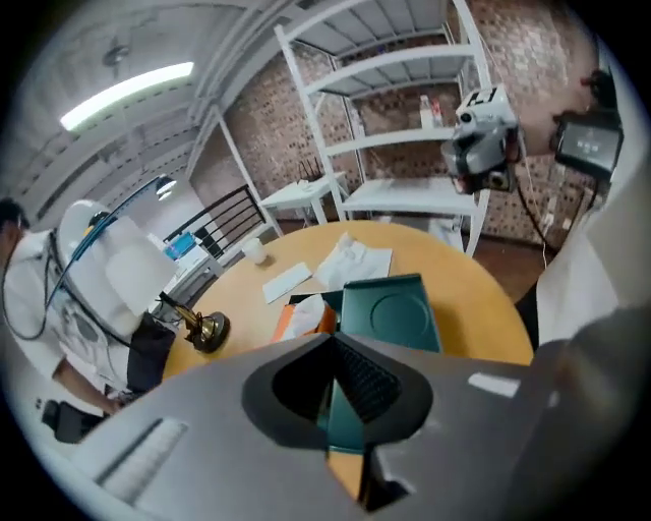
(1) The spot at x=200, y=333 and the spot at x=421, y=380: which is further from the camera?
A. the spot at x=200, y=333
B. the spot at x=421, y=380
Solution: A
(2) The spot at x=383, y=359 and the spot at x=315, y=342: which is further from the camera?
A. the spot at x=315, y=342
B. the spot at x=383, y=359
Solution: A
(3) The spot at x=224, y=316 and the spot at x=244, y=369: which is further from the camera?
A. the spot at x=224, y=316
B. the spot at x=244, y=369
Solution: A
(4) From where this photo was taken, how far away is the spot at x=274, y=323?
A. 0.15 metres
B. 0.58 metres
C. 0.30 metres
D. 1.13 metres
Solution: C
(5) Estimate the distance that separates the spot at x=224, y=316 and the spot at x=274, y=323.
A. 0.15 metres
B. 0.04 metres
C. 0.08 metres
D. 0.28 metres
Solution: A
